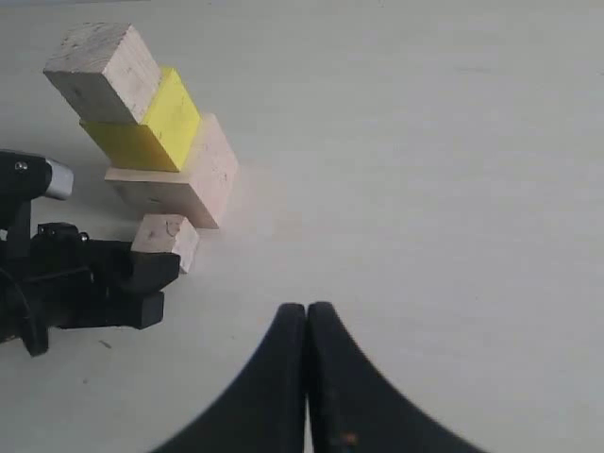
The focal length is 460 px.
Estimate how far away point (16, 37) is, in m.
0.707
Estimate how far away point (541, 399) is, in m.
0.321
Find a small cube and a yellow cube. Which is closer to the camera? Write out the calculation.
Small cube: at (164, 233), depth ≈ 41.6 cm
Yellow cube: at (156, 143), depth ≈ 35.8 cm
Compare the depths: 35.8 < 41.6
Closer to the camera: yellow cube
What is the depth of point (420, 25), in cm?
54.2
